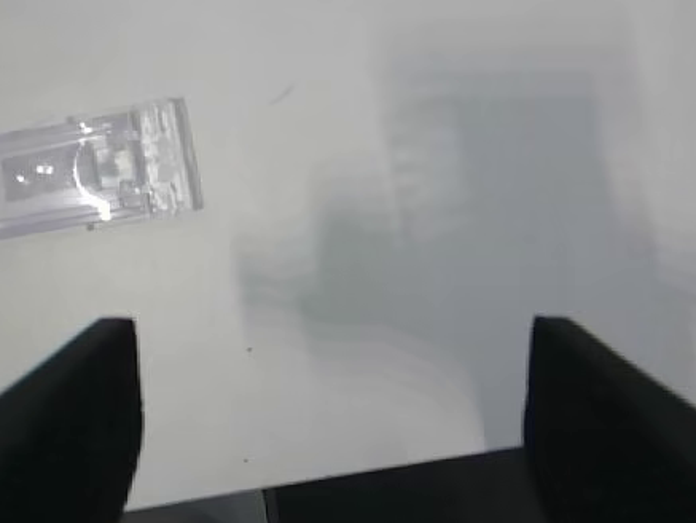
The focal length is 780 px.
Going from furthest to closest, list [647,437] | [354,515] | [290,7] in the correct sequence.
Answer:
[354,515] > [290,7] > [647,437]

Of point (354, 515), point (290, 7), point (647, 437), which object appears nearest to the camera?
point (647, 437)

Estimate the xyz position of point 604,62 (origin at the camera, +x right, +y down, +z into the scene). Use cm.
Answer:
(8.7, -6.7, 26.2)

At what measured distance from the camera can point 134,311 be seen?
0.859 ft

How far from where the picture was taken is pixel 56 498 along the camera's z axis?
3.55 inches

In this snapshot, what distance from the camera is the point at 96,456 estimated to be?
103mm

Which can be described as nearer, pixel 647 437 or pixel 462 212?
pixel 647 437

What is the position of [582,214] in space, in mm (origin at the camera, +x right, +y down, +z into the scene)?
(80, -16, 267)

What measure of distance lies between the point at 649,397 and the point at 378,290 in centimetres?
17.3

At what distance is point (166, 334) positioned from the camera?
263 millimetres

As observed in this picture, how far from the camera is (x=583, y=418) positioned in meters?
0.101

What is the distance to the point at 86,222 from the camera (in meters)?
0.258

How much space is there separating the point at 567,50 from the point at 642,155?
0.044 metres

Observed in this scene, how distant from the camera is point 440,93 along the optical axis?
26.0 cm

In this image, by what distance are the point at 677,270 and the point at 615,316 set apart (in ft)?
0.087

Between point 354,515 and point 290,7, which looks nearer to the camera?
point 290,7

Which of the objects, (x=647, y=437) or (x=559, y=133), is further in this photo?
(x=559, y=133)

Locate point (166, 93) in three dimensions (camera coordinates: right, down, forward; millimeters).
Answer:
(-60, -56, 255)

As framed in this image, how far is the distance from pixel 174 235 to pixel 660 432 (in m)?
0.199

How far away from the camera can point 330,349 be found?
26.6 centimetres

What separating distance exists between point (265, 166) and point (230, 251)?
31mm

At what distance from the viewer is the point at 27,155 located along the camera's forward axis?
0.838 feet

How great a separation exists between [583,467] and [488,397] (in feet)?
0.561
